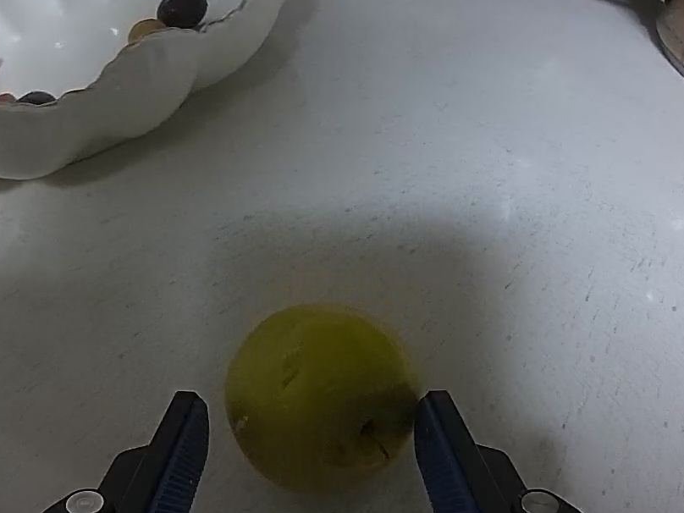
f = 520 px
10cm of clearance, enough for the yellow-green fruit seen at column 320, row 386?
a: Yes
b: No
a

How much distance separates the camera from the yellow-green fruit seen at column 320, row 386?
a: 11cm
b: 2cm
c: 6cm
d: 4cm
a

